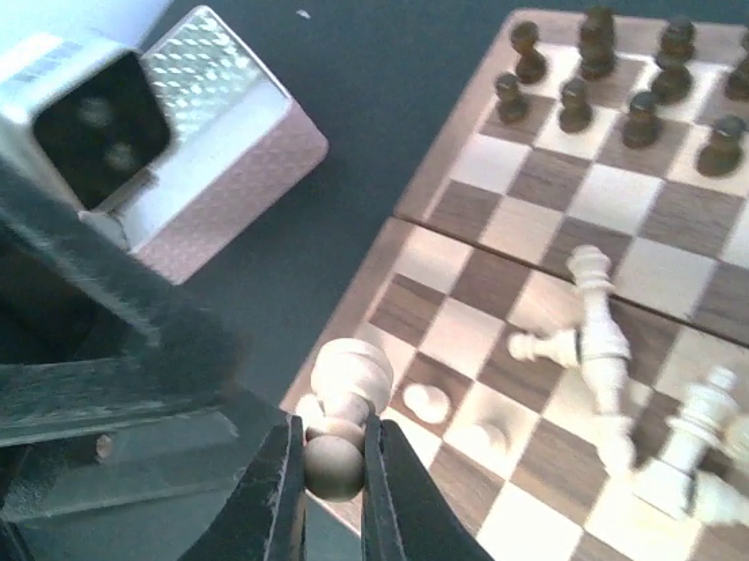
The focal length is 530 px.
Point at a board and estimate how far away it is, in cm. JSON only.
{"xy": [527, 191], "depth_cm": 25.7}
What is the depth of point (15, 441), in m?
0.094
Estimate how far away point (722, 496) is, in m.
0.169
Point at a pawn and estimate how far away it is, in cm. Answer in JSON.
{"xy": [719, 157], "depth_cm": 21.2}
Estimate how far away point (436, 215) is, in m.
0.276
